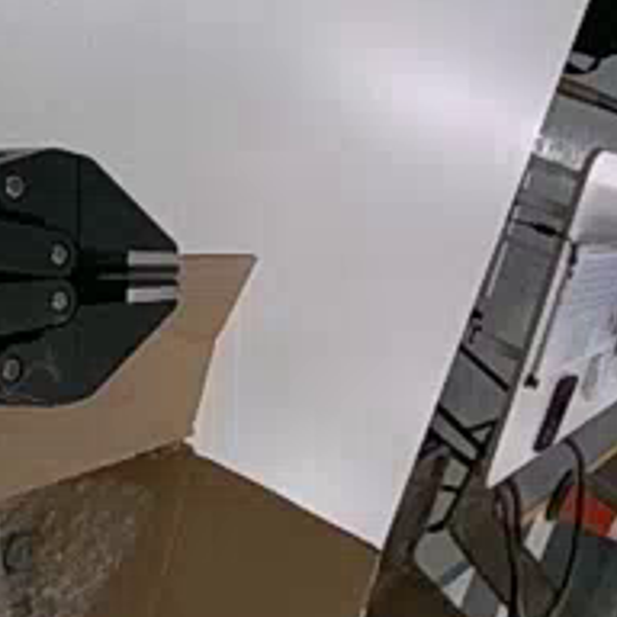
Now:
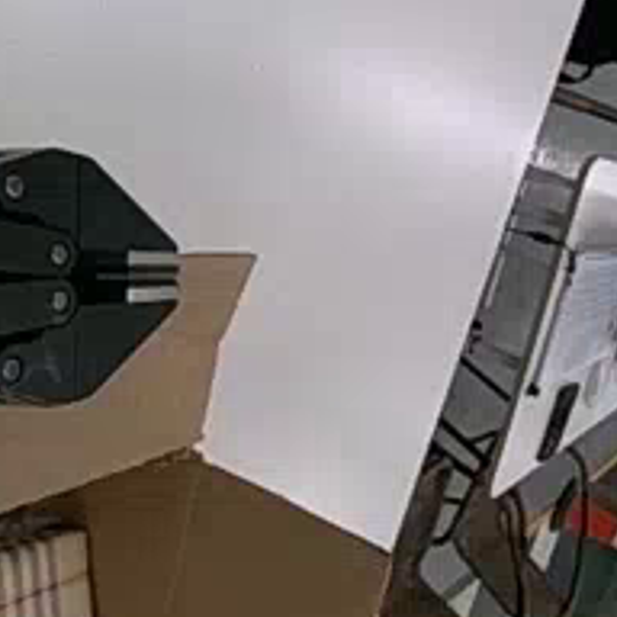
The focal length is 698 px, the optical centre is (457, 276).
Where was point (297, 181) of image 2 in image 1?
[297, 170]
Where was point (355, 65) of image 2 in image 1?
[358, 54]
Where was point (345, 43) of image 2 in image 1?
[348, 32]
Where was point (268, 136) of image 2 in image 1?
[269, 124]
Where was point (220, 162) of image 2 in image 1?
[220, 149]
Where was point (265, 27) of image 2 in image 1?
[267, 14]
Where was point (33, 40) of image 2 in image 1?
[33, 23]
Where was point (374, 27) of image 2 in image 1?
[378, 16]
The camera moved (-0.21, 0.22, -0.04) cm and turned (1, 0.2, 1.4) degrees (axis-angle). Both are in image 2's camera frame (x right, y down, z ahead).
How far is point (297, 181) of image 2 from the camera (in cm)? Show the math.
Match in image 1: (297, 170)
Lens distortion: small
Corrected for the turn = (297, 170) rotated by (-1, -0.2, -1.4) degrees = (292, 186)
Shift in x = 292 − 297 = -5 px, too small to triangulate
Depth ≈ 36.3 cm
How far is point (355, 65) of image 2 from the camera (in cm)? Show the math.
Match in image 1: (358, 54)
Lens distortion: small
Corrected for the turn = (358, 54) rotated by (-1, -0.2, -1.4) degrees = (351, 70)
Shift in y = 70 − 65 = 5 px, too small to triangulate
Depth ≈ 36.6 cm
